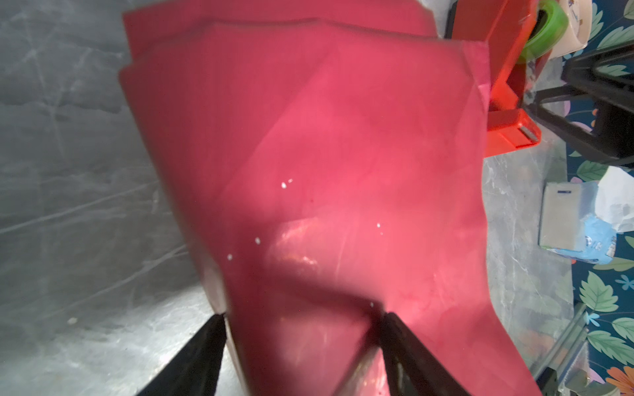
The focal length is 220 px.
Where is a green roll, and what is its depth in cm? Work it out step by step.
Location: (551, 25)
Opposite edges: (533, 29), (560, 39)
Apparent span = sqrt((560 - 533)^2 + (39 - 29)^2) = 29 px
True span: about 2.7 cm
Depth = focal length * true span / apparent span = 220 * 2.7 / 29 = 20.5 cm
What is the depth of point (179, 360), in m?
0.066
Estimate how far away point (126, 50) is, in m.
0.110
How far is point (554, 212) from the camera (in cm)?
36.0
